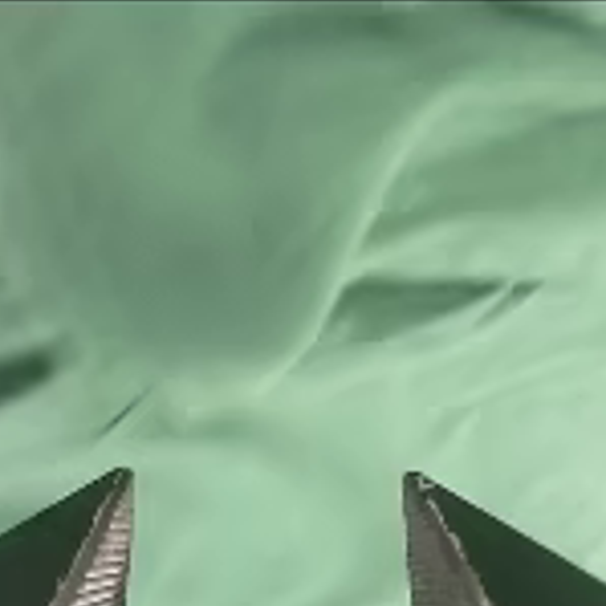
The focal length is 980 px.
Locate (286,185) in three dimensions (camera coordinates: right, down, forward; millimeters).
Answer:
(-3, -23, 196)

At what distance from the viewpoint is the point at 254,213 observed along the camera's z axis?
197mm

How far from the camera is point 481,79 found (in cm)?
20.1

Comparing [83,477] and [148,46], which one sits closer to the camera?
[148,46]

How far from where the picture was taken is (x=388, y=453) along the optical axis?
273mm

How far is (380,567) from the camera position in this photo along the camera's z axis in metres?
0.31

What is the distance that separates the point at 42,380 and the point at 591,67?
13.4cm

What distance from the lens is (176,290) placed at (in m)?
0.20

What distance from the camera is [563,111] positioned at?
21.8 cm

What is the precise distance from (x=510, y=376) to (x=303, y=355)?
0.07 meters

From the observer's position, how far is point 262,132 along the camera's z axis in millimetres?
186

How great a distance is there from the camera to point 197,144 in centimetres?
18.1

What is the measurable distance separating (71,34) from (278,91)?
0.133 feet

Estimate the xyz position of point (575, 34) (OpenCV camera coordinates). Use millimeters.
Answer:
(56, -55, 204)

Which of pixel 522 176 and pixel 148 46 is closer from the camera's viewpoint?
pixel 148 46

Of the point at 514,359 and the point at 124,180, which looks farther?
the point at 514,359

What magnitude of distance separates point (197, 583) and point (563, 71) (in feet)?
0.55

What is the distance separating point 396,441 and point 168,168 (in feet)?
0.40

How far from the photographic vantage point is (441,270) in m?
0.23

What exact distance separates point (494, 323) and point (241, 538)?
9.1 cm

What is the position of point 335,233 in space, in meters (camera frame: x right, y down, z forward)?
(0.007, -0.015, 0.211)
